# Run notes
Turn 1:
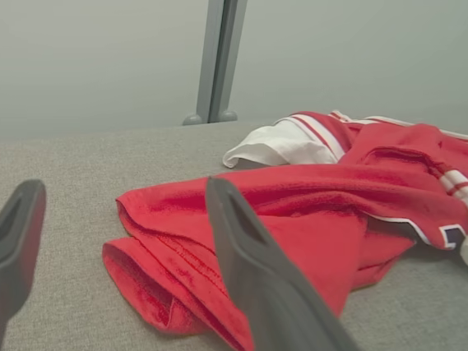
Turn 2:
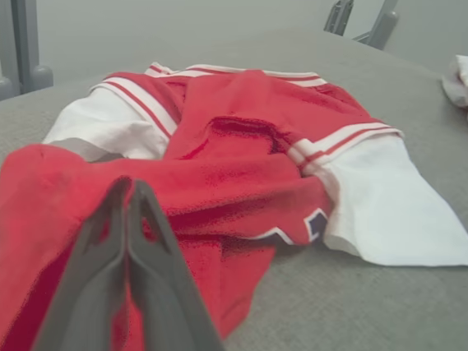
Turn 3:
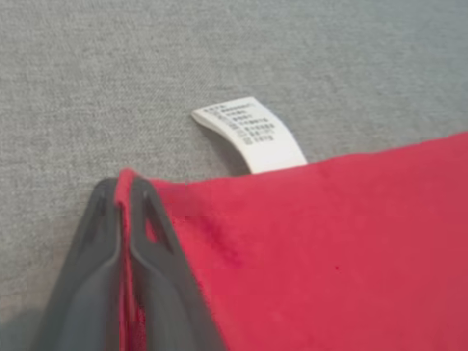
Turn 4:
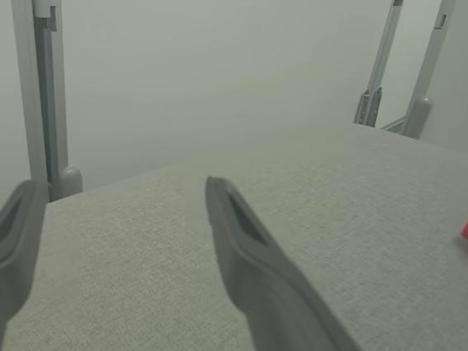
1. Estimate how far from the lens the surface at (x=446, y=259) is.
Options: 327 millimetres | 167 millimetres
327 millimetres
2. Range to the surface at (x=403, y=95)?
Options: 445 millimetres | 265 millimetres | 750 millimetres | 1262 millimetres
1262 millimetres
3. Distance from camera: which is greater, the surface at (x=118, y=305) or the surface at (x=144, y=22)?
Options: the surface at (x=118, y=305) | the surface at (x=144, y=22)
the surface at (x=144, y=22)
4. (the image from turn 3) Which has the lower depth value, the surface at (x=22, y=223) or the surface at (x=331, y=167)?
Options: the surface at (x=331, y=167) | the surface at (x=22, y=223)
the surface at (x=22, y=223)
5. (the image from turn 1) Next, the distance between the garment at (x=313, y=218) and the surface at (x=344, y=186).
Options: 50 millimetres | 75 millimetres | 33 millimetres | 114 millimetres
33 millimetres
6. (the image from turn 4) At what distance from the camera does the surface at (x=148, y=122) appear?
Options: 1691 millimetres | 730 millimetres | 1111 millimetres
730 millimetres
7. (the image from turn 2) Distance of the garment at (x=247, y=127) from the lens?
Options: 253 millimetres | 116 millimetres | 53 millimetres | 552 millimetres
253 millimetres
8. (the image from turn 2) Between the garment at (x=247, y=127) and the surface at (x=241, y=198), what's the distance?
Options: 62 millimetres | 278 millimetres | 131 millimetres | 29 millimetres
62 millimetres
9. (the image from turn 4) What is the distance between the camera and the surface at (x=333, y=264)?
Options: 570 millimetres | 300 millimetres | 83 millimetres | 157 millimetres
300 millimetres
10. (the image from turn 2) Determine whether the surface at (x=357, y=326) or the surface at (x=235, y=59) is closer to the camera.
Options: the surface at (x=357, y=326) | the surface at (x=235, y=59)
the surface at (x=357, y=326)
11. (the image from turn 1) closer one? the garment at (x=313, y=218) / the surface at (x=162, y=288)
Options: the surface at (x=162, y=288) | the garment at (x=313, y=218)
the surface at (x=162, y=288)
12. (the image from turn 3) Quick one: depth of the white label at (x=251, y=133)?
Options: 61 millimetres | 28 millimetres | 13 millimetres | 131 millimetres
131 millimetres
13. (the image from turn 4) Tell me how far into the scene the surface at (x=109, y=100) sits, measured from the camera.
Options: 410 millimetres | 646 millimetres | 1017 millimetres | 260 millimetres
646 millimetres
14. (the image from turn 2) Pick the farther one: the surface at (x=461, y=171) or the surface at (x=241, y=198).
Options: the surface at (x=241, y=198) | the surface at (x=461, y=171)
the surface at (x=461, y=171)
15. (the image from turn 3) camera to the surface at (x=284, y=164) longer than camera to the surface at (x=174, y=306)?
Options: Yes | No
Yes
